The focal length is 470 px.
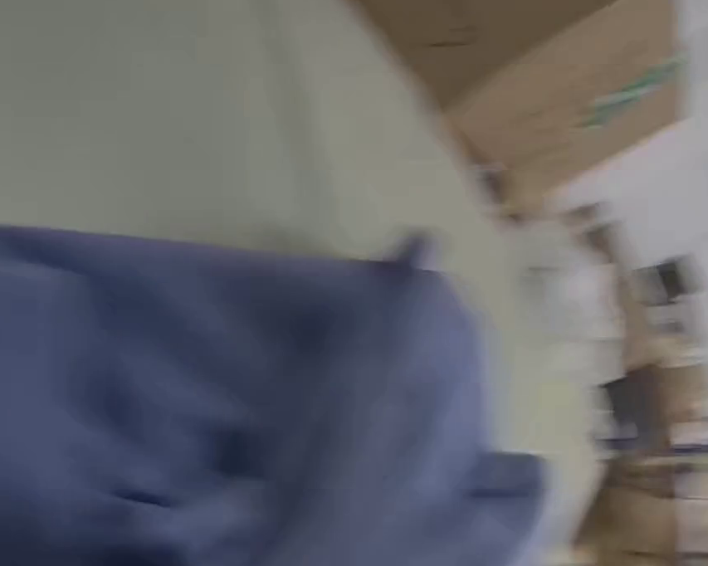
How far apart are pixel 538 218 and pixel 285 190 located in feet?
3.702

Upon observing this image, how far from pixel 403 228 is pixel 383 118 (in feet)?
0.615

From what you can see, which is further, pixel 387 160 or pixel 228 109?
pixel 387 160

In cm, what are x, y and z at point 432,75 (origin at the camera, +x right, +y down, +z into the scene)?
(14.4, -34.9, 76.3)

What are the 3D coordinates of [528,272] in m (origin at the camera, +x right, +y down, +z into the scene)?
(0.285, -0.026, 0.756)

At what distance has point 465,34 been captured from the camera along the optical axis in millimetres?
737

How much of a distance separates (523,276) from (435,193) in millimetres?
304

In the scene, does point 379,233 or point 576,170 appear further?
point 576,170

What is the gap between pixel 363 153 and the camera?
1.249ft

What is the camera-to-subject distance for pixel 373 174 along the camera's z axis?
0.372 m

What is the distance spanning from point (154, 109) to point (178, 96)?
0.023 metres

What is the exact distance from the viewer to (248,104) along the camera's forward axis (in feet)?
0.862

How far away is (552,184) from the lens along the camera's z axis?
1.054m

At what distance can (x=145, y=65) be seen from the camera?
20.3 centimetres

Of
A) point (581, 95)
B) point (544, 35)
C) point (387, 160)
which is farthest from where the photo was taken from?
point (581, 95)

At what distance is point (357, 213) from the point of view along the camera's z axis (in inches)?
12.23

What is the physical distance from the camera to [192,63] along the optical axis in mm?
239

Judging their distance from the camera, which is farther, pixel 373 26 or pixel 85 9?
pixel 373 26

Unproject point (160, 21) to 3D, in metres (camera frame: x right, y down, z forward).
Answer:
(-0.100, -0.160, 0.239)

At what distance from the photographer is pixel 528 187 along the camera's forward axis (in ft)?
3.413

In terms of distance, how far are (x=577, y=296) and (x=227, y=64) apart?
706 millimetres

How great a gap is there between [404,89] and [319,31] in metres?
0.254

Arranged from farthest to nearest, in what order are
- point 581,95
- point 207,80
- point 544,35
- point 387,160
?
1. point 581,95
2. point 544,35
3. point 387,160
4. point 207,80
